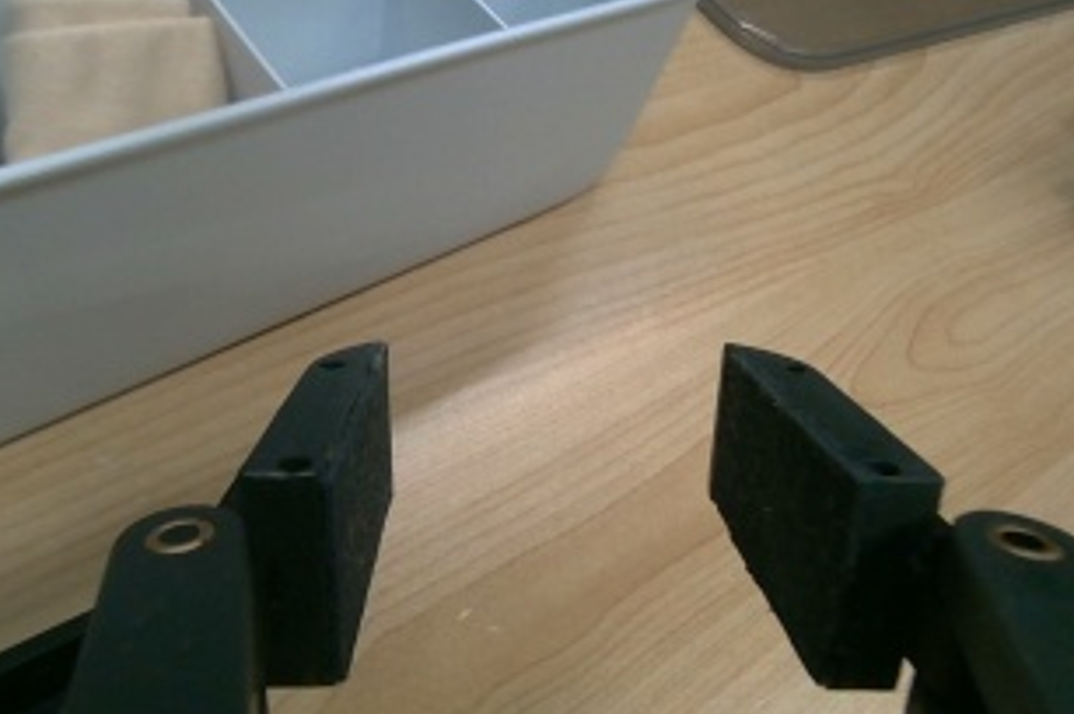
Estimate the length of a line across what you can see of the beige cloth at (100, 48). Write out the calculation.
Real size ~ 4.3 cm
Opposite edges: (5, 75), (204, 21)
Size in pixels = sqrt((204 - 5)**2 + (75 - 21)**2) = 206 px
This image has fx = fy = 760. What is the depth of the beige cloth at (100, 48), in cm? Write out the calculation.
Distance = focal length * real size / size in pixels = 760 * 4.3 / 206 = 15.9 cm
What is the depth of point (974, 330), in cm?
25.1
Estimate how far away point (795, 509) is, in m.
0.08
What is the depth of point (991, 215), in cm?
28.8
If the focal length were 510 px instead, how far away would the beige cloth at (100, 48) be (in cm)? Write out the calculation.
Distance = focal length * real size / size in pixels = 510 * 4.3 / 206 = 10.6 cm
